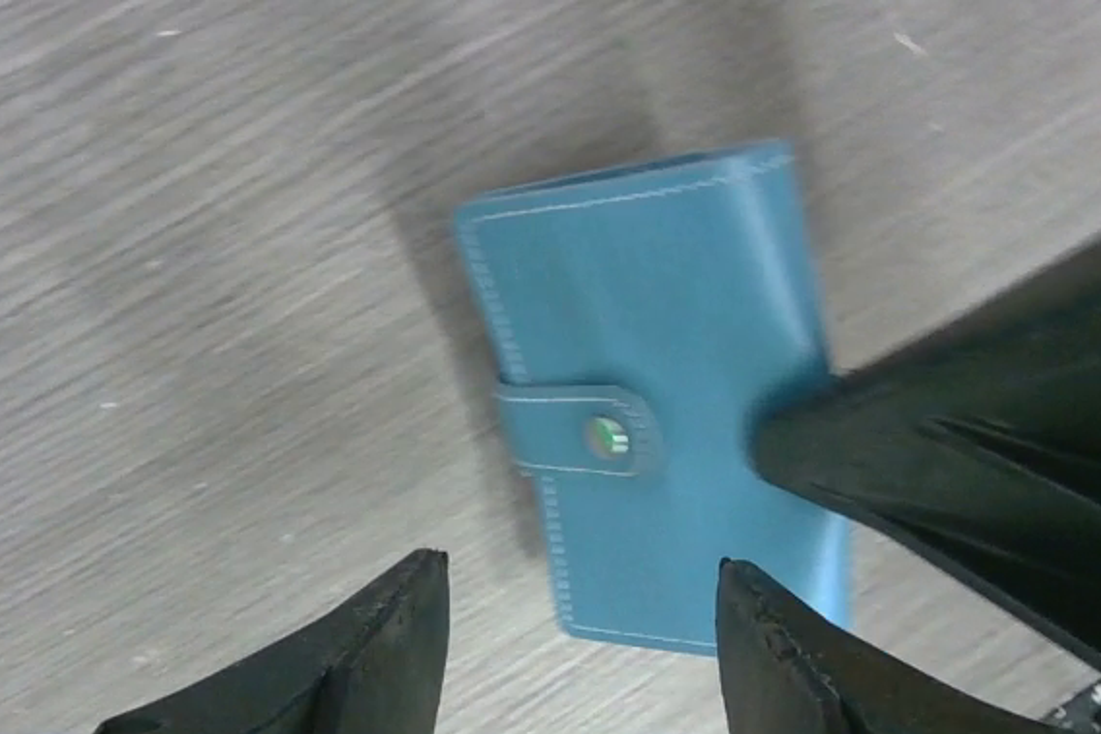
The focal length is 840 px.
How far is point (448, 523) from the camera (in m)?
0.215
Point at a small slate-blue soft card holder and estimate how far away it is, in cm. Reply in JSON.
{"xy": [642, 275], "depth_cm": 15.5}
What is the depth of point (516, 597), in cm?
22.7
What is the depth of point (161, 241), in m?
0.175
